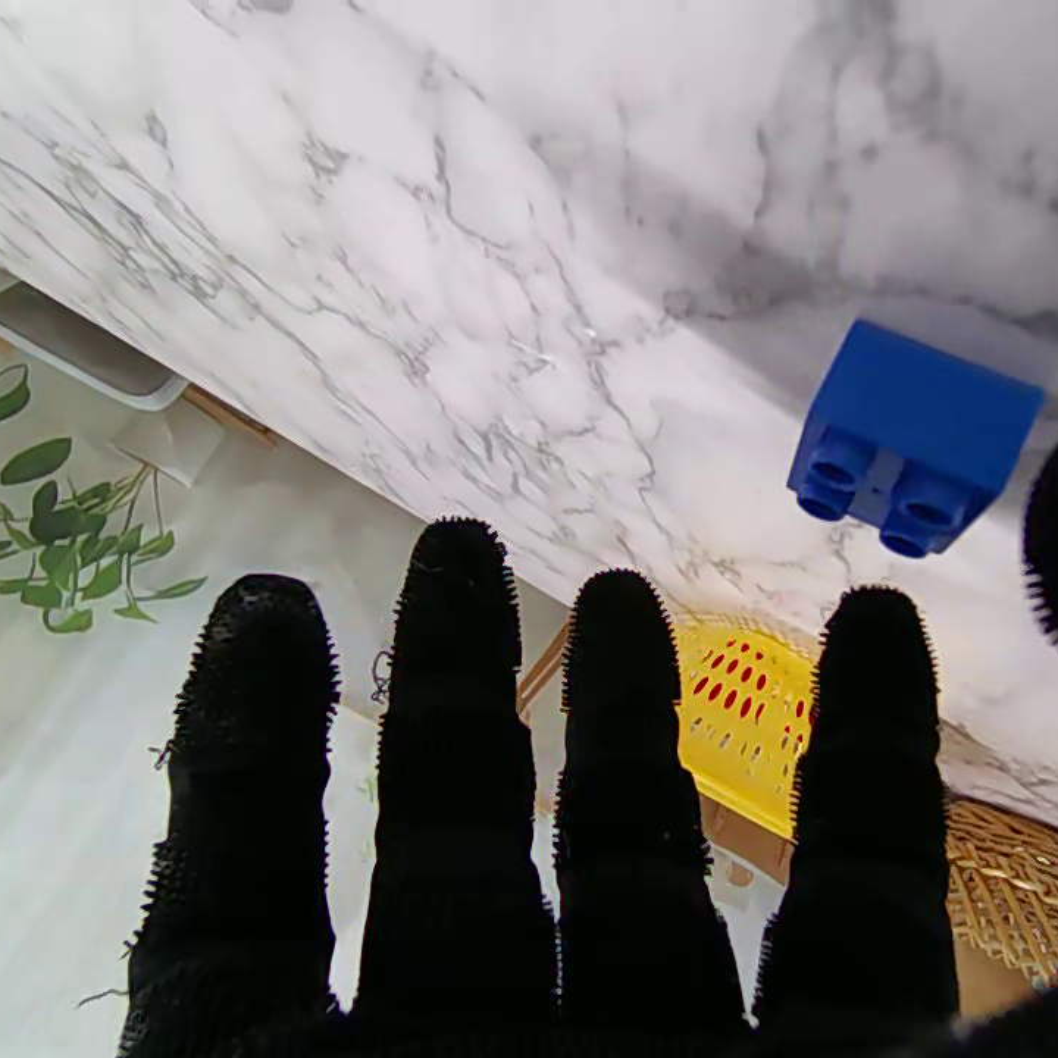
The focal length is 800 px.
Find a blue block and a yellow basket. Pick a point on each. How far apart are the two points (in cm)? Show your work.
Blue block: pixel (920, 420), depth ≈ 12.4 cm
Yellow basket: pixel (744, 707), depth ≈ 33.0 cm
Gap in the image plane ≈ 8.8 cm
Depth gap = 33.0 − 12.4 = 20.6 cm
Distance = √(gap in the image plane² + depth gap²) = √(8.8² + 20.6²) = 22.4 cm
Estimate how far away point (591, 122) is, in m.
0.121
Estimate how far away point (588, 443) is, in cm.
25.2
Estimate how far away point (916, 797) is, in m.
0.110
